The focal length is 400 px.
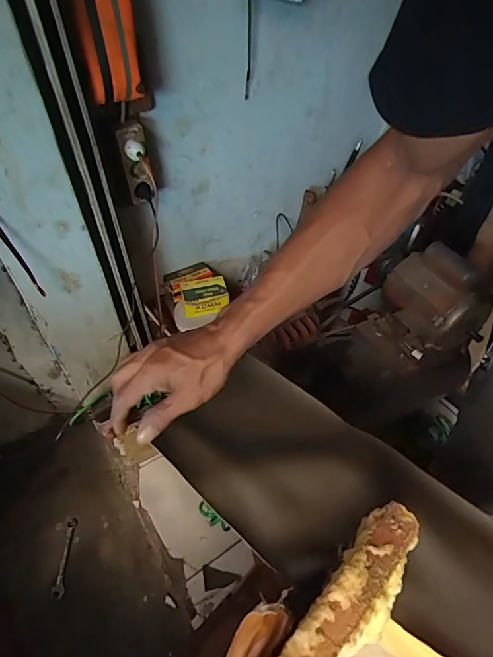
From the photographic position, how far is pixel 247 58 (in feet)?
2.859

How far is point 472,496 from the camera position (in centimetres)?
59.2

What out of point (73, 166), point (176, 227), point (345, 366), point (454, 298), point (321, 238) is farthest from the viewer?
point (176, 227)

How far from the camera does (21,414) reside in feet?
3.431

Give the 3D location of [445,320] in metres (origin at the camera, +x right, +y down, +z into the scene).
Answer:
(0.384, -0.015, 0.775)

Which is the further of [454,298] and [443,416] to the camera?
[443,416]

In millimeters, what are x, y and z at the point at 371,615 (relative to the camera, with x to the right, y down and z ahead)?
(84, 193, 270)

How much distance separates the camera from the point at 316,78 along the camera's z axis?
97.0 centimetres

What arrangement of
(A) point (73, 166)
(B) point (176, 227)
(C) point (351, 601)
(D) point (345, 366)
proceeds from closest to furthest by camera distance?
1. (C) point (351, 601)
2. (A) point (73, 166)
3. (D) point (345, 366)
4. (B) point (176, 227)

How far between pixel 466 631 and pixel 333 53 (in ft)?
3.590

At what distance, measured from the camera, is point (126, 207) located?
0.857 meters

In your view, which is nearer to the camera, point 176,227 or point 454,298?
point 454,298

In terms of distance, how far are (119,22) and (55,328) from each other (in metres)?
0.550

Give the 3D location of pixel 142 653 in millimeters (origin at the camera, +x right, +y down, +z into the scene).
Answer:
(-217, 677, 838)

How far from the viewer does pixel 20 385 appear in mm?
999

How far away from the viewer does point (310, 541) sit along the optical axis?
35.8cm

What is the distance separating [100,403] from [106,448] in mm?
225

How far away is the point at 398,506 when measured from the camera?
0.311 meters

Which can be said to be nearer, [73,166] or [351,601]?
[351,601]

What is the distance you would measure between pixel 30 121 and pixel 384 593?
2.260ft

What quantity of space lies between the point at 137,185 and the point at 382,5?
0.751 metres

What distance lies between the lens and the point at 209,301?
1015 millimetres

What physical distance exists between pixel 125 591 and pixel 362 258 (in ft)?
2.995
